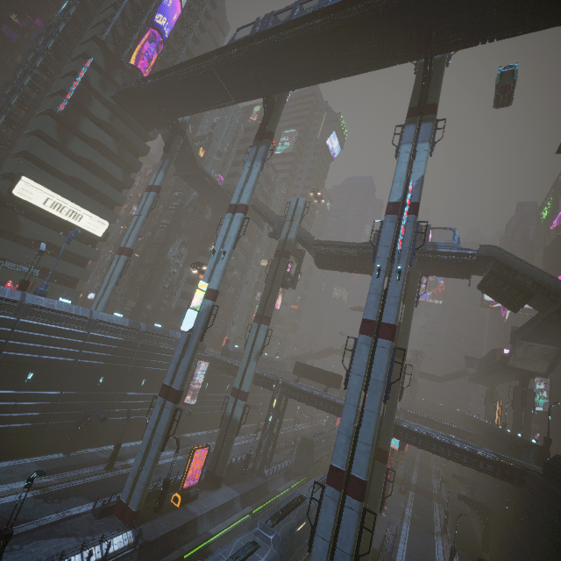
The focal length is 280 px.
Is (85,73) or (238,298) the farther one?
(238,298)

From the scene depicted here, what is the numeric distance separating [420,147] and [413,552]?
130 ft

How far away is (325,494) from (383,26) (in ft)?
108

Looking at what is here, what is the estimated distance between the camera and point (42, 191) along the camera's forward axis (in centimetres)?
3266

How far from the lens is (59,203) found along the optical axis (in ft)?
112

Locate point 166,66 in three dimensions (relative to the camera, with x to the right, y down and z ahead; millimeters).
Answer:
(-18249, -34454, 45094)

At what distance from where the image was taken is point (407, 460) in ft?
220

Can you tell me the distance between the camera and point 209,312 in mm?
25266

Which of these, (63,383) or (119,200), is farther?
(119,200)

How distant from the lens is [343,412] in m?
17.4

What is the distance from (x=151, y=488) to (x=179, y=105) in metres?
43.2

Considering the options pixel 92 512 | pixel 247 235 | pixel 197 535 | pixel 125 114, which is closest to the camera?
pixel 92 512

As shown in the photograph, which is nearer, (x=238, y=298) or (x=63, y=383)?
(x=63, y=383)

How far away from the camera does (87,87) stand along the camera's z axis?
36.7 metres

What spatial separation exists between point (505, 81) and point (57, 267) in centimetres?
5399

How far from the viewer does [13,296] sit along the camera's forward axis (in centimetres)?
2391

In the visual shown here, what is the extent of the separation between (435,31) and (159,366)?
43.6m

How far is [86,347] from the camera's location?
2878 centimetres

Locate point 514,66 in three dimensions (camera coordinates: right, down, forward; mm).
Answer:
(21991, -20176, 26406)

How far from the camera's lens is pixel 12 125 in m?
35.3

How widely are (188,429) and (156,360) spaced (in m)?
14.1

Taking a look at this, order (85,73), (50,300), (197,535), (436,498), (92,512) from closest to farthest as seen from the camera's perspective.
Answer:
(92,512), (197,535), (50,300), (85,73), (436,498)

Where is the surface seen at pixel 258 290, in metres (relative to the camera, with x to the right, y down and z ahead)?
(-6.29, 2.83, 78.88)
